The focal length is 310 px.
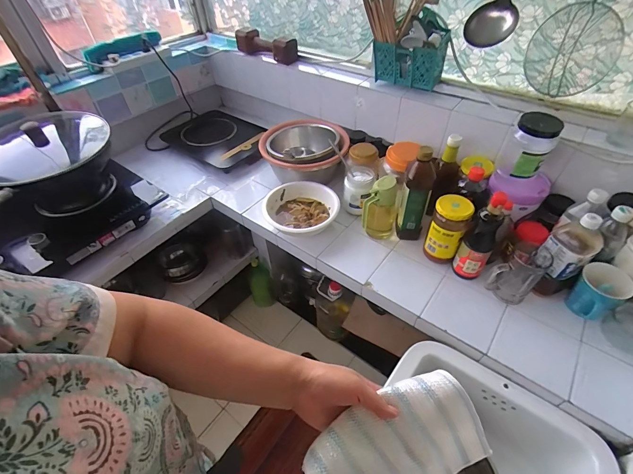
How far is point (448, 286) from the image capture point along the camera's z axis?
799mm

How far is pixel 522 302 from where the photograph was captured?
2.491ft

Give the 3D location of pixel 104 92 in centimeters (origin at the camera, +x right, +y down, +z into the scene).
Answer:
(-72.2, -49.1, 107.0)

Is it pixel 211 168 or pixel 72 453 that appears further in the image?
pixel 211 168

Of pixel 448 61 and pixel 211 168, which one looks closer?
pixel 448 61

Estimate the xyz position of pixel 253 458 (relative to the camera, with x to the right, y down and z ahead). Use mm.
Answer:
(-232, 813, 1156)

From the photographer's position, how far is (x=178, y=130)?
4.143 feet

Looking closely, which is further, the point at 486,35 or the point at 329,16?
the point at 329,16

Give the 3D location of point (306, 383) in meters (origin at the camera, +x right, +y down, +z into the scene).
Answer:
(-0.011, 0.165, 0.353)

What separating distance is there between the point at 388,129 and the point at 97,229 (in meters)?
0.89

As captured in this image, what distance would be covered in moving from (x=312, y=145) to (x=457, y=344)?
2.557 ft

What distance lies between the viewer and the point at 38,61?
1.00 m

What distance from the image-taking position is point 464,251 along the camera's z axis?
79.5 cm

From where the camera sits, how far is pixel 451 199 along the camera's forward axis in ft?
2.45

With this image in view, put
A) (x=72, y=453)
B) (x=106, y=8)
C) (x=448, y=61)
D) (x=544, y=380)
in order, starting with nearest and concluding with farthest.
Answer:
(x=72, y=453) < (x=544, y=380) < (x=448, y=61) < (x=106, y=8)

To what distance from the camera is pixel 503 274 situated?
73.7cm

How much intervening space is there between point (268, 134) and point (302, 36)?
366 millimetres

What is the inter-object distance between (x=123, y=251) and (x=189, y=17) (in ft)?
3.21

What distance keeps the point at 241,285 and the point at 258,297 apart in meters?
0.11

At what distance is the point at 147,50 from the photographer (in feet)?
3.82

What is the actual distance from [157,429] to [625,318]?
89.3cm

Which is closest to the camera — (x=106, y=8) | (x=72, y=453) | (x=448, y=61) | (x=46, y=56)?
(x=72, y=453)

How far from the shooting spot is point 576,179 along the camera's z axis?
0.77m
